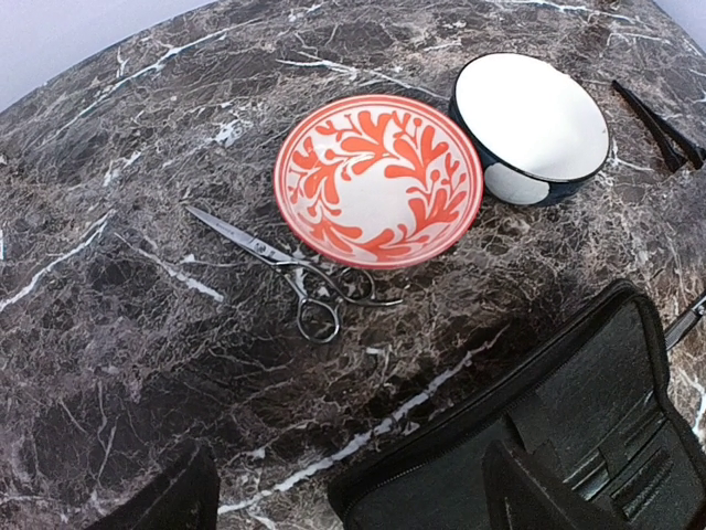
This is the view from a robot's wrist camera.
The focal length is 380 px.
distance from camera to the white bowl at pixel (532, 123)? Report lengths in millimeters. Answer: About 241 millimeters from the camera.
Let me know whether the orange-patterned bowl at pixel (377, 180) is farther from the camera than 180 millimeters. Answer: yes
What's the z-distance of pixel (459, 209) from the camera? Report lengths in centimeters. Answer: Close to 20.5 centimeters.
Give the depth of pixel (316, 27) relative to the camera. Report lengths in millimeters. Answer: I'd estimate 335 millimeters.
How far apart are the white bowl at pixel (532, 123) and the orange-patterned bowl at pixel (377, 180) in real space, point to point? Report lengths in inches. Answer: Around 4.9 inches.
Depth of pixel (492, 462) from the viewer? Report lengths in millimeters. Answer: Its depth is about 89 millimeters.
